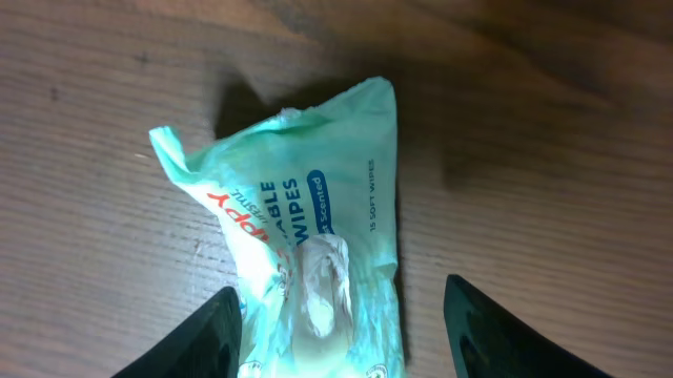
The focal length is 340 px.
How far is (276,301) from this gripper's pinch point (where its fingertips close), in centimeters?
1.9

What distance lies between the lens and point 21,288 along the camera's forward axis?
14.9cm

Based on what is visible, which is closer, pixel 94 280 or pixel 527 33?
pixel 527 33

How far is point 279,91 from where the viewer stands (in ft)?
0.399

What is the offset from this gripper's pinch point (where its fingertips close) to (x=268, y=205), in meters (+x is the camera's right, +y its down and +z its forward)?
(-0.019, -0.030, 0.005)

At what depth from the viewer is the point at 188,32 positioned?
11.9cm

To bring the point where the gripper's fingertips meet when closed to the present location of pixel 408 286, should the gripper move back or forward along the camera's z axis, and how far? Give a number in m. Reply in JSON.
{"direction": "forward", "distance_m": 0.042}

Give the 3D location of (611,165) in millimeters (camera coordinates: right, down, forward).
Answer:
(99, -8, 120)

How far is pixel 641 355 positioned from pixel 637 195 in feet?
0.224

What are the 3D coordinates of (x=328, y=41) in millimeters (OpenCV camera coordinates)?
(-2, -50, 116)

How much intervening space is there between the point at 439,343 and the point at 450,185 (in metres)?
0.068

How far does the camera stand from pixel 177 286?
14.4 centimetres

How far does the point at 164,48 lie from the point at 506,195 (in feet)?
0.441

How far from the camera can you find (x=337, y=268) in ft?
0.337

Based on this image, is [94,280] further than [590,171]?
Yes

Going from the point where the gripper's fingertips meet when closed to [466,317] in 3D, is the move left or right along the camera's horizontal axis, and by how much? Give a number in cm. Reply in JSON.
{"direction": "right", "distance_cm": 3.0}

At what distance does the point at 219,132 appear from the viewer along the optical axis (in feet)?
0.415

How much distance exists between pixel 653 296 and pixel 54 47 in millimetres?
244

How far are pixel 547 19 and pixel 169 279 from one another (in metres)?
0.171

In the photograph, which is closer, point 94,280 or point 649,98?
point 649,98

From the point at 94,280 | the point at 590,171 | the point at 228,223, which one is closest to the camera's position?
the point at 228,223

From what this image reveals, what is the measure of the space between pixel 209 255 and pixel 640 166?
0.164 meters

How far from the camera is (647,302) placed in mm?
131

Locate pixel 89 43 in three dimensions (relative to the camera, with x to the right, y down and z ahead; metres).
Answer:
(-0.088, -0.052, 0.122)

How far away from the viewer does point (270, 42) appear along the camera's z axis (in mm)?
118

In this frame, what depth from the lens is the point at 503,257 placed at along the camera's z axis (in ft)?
0.430

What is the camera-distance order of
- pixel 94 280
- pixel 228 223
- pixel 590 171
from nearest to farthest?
1. pixel 228 223
2. pixel 590 171
3. pixel 94 280
